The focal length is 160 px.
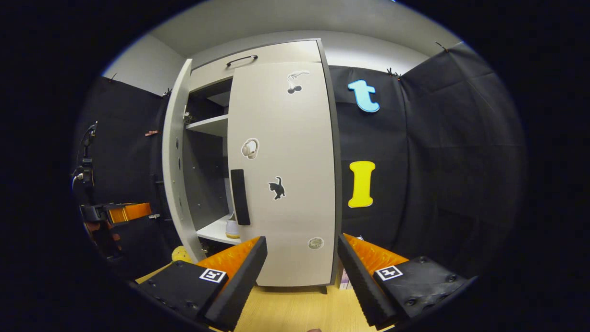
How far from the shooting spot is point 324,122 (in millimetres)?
361

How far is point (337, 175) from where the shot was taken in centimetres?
36.4

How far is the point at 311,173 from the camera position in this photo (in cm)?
36.3

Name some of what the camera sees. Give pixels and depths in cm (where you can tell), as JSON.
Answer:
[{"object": "pale wooden floor", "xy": [298, 309]}, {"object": "black handle", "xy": [240, 197], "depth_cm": 35.5}, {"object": "white shelf", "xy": [216, 231], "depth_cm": 48.3}, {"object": "shoe cabinet", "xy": [274, 54], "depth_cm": 36.9}]

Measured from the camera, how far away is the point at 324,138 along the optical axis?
0.361 metres

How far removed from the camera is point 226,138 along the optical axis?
718 mm

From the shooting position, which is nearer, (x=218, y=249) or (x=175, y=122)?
(x=175, y=122)

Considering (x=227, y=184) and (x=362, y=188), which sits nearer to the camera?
(x=227, y=184)

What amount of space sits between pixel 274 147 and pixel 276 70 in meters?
0.265

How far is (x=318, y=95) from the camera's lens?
14.15 inches

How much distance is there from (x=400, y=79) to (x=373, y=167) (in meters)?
0.870

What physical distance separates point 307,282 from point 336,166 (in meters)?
0.450

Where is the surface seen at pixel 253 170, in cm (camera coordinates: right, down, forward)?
(-10.1, 1.2, 36.6)

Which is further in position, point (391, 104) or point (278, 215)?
point (391, 104)

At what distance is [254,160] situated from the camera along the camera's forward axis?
0.367 metres

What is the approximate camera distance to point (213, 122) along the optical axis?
1.448 ft

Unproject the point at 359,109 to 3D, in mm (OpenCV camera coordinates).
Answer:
(415, -415, 876)

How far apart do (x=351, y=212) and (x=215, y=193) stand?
31.54 inches
